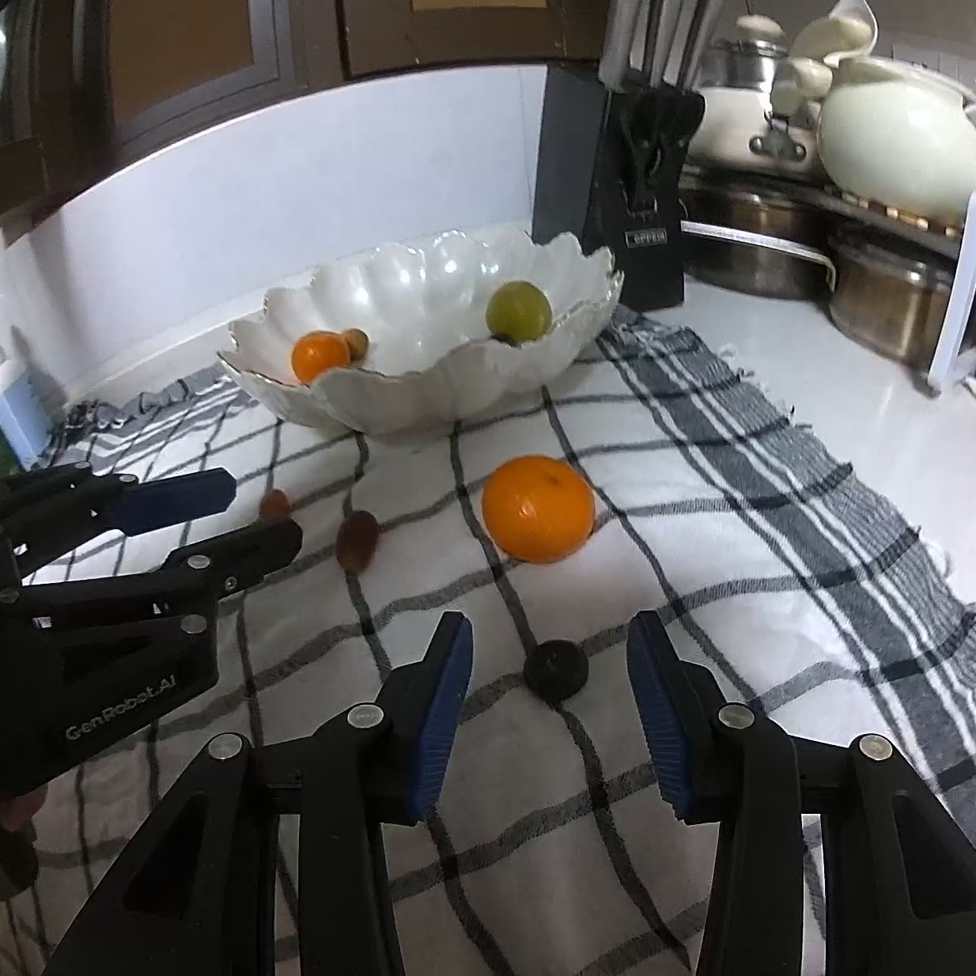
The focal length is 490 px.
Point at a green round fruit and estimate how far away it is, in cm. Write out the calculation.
Location: (518, 313)
Endpoints: (485, 322), (548, 301)
Span in pixels = √((548 - 485)² + (322 - 301)²) = 66 px
Real span ≈ 4.6 cm
Distance from the camera = focal length × real span / span in pixels = 490 × 4.6 / 66 = 34.2 cm
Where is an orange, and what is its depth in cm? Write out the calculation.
Location: (535, 502)
Endpoints: (482, 509), (594, 509)
Span in pixels = 594 - 482 = 112 px
Real span ≈ 4.4 cm
Distance from the camera = focal length × real span / span in pixels = 490 × 4.4 / 112 = 19.2 cm
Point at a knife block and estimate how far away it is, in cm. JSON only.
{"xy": [610, 149], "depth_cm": 29.5}
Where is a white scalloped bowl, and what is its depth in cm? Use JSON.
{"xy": [434, 367], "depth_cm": 21.0}
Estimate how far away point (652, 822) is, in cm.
12.1
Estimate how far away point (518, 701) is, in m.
0.16
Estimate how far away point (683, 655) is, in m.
0.17
